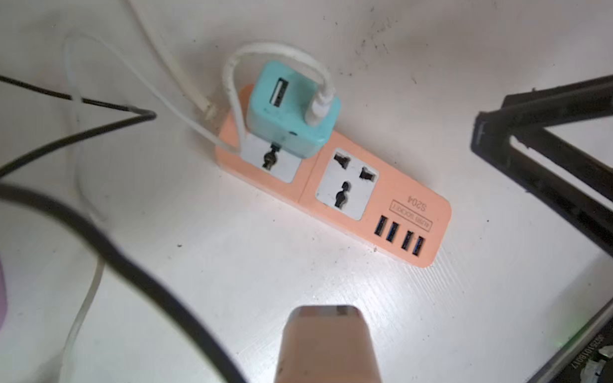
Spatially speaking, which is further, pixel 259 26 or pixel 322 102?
pixel 259 26

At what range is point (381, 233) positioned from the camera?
21.4 centimetres

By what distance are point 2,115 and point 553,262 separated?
1.344 ft

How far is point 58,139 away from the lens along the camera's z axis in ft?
0.67

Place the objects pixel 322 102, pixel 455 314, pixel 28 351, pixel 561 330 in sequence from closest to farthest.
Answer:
1. pixel 322 102
2. pixel 28 351
3. pixel 455 314
4. pixel 561 330

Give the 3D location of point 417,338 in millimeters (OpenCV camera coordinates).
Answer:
(88, 109, 249)

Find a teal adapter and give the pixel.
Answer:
(292,111)

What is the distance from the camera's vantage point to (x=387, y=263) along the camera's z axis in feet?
0.81

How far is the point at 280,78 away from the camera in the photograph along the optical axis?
0.519 feet

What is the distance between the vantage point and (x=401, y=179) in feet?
0.71

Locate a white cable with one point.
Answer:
(71, 339)

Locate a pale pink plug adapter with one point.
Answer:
(327, 358)

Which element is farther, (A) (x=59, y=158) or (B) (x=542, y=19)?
(B) (x=542, y=19)

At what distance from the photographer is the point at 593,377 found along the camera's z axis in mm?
265

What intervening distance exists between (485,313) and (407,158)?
141mm

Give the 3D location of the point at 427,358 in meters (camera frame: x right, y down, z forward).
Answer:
(0.097, 0.125, 0.250)

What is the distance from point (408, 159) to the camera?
0.25 m

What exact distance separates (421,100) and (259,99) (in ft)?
0.49

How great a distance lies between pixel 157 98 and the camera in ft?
0.71

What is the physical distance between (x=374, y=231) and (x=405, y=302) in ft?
0.24
